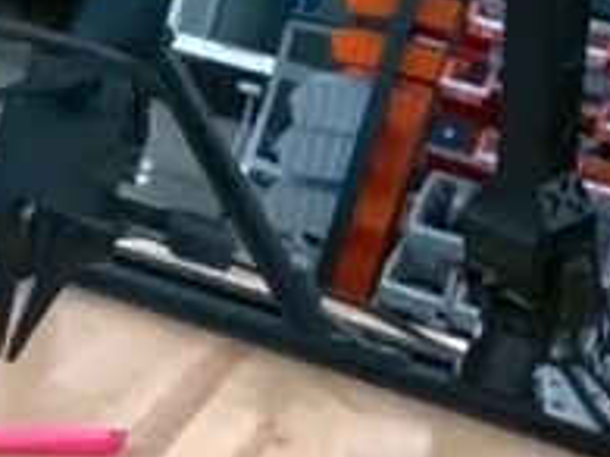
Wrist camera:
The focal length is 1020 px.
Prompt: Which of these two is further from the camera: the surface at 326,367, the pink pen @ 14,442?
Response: surface at 326,367

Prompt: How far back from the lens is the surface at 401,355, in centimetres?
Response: 75.5

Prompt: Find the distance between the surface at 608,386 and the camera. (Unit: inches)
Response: 29.3

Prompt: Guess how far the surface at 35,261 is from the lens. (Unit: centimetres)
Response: 46.9

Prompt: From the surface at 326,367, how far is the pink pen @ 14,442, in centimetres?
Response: 29.6

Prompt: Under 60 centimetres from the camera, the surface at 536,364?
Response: Nope.

